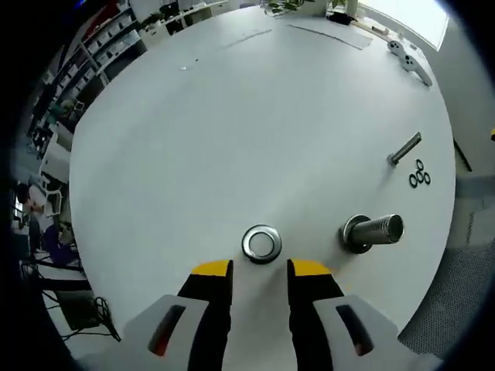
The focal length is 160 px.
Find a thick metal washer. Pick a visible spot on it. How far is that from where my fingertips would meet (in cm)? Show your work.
Where the fingertips would meet: pixel (254, 251), depth ≈ 12.4 cm
Thick metal washer: pixel (265, 229), depth ≈ 14.7 cm
Forward = object depth - fingertip depth = 14.7 - 12.4 = 2.3 cm
Right of the fingertips ≈ 1.0 cm
Down from the fingertips ≈ -1.3 cm
Distance = √(forward² + right² + down²) = √(2.3² + 1.0² + (-1.3)²) = 2.8 cm
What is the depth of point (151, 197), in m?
0.171
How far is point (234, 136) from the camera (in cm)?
18.3
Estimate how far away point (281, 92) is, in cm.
20.0
